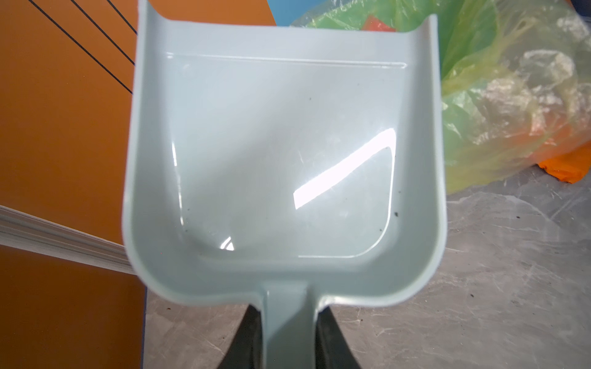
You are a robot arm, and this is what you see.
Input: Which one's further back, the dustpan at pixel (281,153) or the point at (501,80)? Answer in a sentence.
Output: Seen from the camera, of the dustpan at pixel (281,153) and the point at (501,80) the further one is the point at (501,80).
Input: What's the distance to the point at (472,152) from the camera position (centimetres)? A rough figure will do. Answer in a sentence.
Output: From where the picture was taken, the point at (472,152) is about 15 centimetres away.
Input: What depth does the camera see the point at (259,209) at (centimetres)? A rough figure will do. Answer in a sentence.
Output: In camera coordinates, the point at (259,209) has a depth of 10 centimetres.
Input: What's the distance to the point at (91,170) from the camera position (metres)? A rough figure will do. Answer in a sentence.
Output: The point at (91,170) appears at a camera distance of 0.41 metres.
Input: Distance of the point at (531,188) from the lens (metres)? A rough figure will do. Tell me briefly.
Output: The point at (531,188) is at a depth of 0.31 metres.
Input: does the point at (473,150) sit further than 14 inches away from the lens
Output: no
